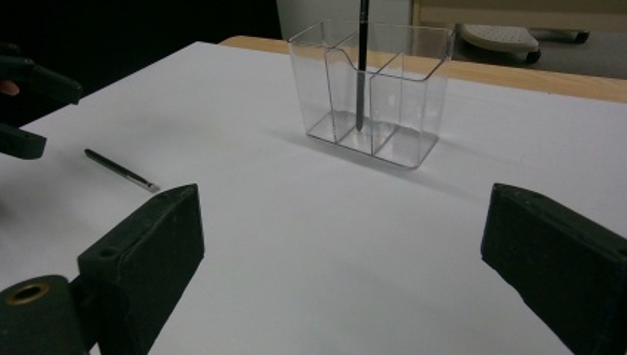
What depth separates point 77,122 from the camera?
453 millimetres

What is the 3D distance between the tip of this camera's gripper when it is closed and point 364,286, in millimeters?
118

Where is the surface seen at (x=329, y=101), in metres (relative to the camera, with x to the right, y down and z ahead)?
(0.015, -0.069, 0.293)

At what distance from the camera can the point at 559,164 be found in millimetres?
261

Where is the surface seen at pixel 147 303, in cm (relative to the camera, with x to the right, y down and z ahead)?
(-3.4, 2.6, 6.5)

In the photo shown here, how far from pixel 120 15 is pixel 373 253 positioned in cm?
138.3

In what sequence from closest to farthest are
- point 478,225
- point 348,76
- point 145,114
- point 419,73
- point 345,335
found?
point 345,335 → point 478,225 → point 348,76 → point 419,73 → point 145,114

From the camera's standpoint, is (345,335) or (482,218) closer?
(345,335)

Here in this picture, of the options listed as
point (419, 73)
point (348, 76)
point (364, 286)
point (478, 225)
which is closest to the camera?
point (364, 286)

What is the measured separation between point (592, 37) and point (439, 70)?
2097 millimetres

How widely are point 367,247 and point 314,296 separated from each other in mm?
52

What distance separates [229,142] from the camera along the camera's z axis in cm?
35.8

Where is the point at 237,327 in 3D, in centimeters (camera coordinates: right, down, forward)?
(-4.7, 9.4, 20.1)

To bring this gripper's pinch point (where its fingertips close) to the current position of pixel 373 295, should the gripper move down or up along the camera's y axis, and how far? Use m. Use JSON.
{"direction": "down", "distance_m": 0.068}

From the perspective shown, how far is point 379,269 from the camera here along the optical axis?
0.216 m

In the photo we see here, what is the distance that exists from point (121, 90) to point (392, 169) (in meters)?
0.463

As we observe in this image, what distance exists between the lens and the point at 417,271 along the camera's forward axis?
21.1 cm

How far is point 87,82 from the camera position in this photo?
1149 mm

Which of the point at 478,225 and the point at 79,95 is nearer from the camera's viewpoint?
the point at 478,225

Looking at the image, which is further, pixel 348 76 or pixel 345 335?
pixel 348 76

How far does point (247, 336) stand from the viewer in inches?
7.69

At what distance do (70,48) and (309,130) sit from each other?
1164 millimetres

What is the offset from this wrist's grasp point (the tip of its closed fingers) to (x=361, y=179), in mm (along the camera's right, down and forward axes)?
(34, -4, 171)

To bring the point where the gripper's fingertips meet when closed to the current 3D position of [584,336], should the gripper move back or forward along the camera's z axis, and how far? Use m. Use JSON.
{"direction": "back", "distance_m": 0.047}

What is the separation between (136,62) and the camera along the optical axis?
4.211ft

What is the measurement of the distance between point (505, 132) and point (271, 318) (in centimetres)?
26.5

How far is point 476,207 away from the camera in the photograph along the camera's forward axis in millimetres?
242
